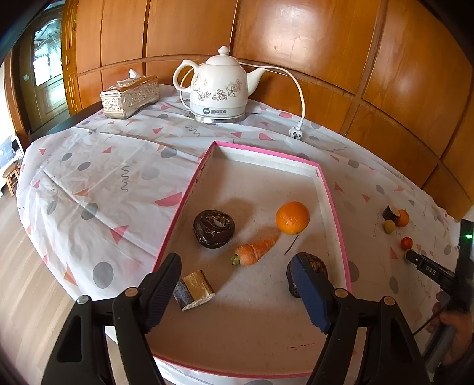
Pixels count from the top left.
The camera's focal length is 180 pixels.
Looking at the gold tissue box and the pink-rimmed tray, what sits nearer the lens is the pink-rimmed tray.
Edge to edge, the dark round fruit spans 4.4 cm.
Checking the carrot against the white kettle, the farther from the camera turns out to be the white kettle.
